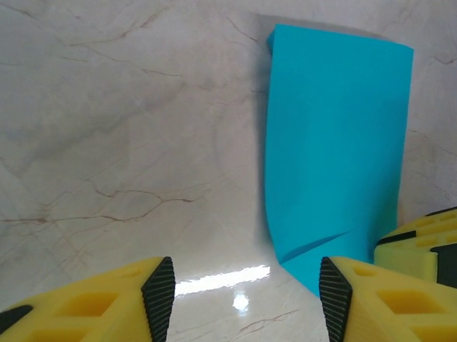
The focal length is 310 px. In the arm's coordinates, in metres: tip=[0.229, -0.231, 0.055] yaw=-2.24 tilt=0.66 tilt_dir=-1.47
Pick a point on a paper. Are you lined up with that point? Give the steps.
Paper: at (337, 148)
Where the gripper would land if lowered straight down: (199, 240)
Error right in the image ≈ 0.075 m
Error up in the image ≈ 0.039 m
Image right, in the arm's axes = (cos(yaw), sin(yaw)) = (cos(-2.24), sin(-2.24)) = (-0.620, -0.784)
Image up, in the arm's axes = (-sin(yaw), cos(yaw)) = (0.784, -0.620)
Move = error right · image right + error up · image up = 0.075 · (-0.620, -0.784) + 0.039 · (0.784, -0.620) = (-0.016, -0.083) m
Goal = tip + move = (0.229, -0.231) + (-0.016, -0.083) = (0.213, -0.314) m
Length of the move = √((-0.016)² + (-0.083)²) = 0.085 m
Lined up (within 0.02 m)? 0.085 ≥ 0.02, so no
